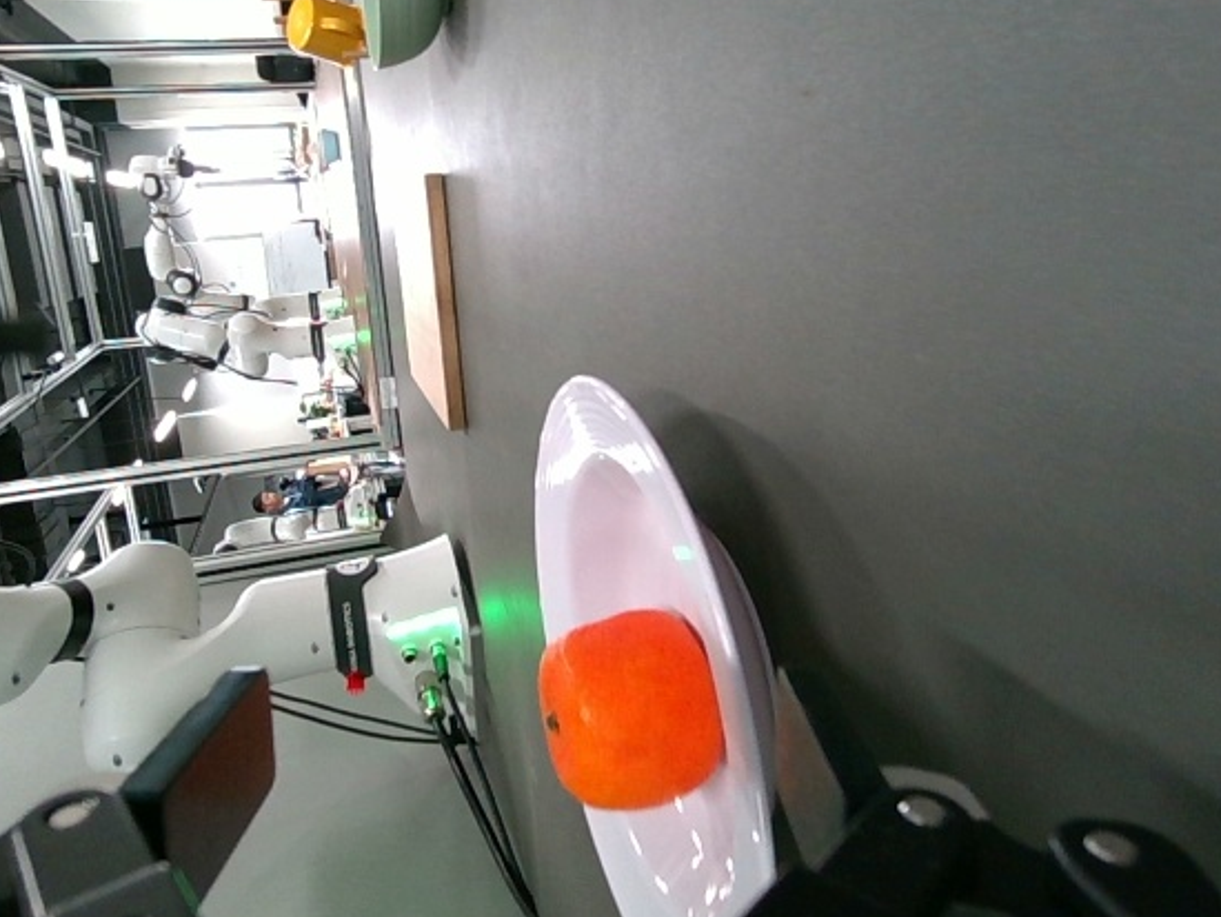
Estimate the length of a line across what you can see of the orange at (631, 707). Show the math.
True size ≈ 6.2 cm
Edges: (615, 613), (649, 807)
Size in the image = √((649 - 615)² + (807 - 613)²) = 197 px
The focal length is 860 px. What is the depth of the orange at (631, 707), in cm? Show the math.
Distance from the camera = focal length × true size / size in the image = 860 × 6.2 / 197 = 27.1 cm
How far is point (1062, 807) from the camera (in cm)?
15.8
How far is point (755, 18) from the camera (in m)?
0.23
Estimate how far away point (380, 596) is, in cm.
91.4
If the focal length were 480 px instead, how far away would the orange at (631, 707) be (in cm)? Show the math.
Distance from the camera = focal length × true size / size in the image = 480 × 6.2 / 197 = 15.1 cm
